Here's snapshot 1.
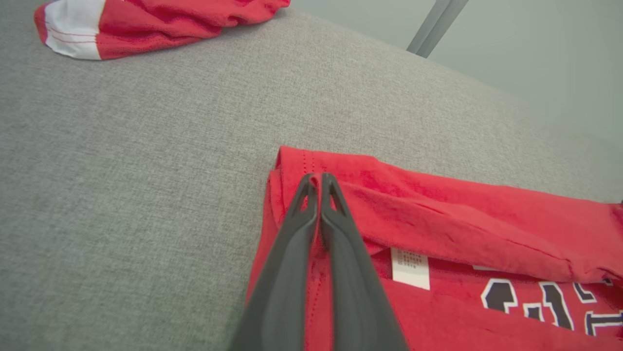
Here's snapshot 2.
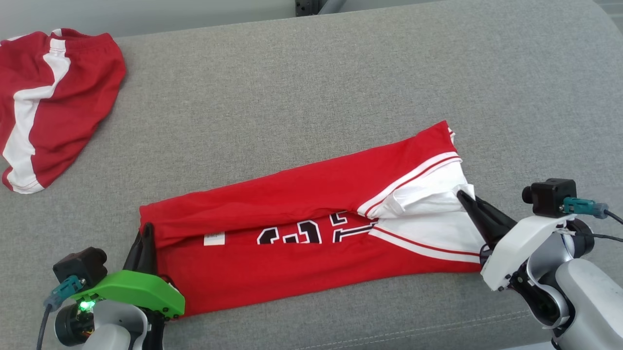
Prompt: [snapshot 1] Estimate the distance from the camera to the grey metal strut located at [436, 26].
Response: 56.8 cm or so.

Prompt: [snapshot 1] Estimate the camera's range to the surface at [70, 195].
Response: Estimated at 11.2 cm.

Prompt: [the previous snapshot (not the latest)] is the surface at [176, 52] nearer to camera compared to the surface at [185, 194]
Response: No

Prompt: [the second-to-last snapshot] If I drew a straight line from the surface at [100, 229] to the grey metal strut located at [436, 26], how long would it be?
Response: They're about 71.5 cm apart.

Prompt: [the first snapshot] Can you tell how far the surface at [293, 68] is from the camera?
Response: The camera is 21.5 cm from the surface at [293, 68].

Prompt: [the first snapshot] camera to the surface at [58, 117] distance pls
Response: Its depth is about 13.1 cm.

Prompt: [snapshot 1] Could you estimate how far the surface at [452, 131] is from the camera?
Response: It's roughly 23.5 cm from the lens.

